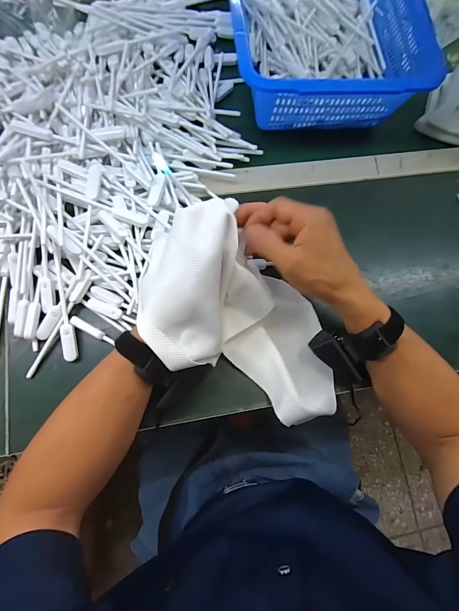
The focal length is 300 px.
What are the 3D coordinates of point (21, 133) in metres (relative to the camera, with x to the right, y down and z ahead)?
(-0.251, -0.208, 0.386)

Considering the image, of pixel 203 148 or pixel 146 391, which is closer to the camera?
pixel 146 391

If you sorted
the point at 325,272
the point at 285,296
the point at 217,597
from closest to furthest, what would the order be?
1. the point at 217,597
2. the point at 325,272
3. the point at 285,296

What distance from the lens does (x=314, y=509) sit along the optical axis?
0.29 meters

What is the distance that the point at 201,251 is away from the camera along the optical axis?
11.56 inches

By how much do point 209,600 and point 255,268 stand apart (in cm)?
32.5

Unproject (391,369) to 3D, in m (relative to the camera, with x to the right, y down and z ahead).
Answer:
(0.178, 0.071, 0.326)

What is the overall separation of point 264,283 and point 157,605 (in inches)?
12.78

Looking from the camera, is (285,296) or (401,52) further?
(401,52)

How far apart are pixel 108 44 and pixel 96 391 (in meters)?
0.48

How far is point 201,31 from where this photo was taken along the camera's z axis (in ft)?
1.64

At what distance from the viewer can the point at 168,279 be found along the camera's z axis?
29.2cm

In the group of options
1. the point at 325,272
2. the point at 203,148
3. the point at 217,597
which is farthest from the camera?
the point at 203,148

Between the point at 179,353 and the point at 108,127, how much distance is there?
0.32 meters

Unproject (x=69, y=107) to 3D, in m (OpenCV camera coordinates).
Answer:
(-0.205, -0.254, 0.408)

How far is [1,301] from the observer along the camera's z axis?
37.8cm

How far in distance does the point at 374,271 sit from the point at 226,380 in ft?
0.85

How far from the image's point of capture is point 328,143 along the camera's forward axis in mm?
523

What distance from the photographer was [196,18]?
0.51 meters

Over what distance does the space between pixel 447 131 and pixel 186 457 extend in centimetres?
67.7

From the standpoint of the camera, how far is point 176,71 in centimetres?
47.1

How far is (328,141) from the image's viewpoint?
522mm
